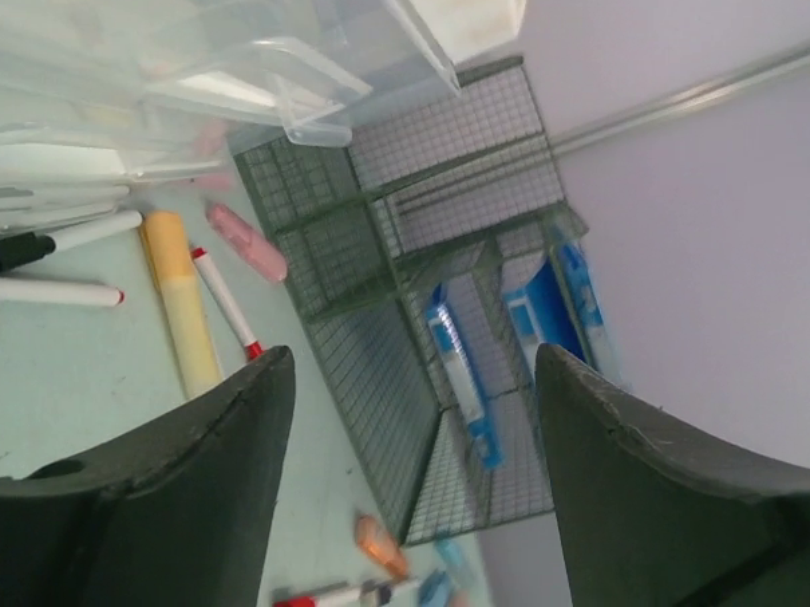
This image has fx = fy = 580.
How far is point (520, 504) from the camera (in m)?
0.512
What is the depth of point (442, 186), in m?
0.976
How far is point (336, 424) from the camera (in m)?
0.489
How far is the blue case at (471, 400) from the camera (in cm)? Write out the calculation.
True size ≈ 16.8 cm
Edge pixels: (432, 294), (497, 467)
Size in the image = √((497 − 432)² + (467 − 294)²) = 185 px
Distance from the camera = focal length × true size / size in the image = 580 × 16.8 / 185 = 52.7 cm
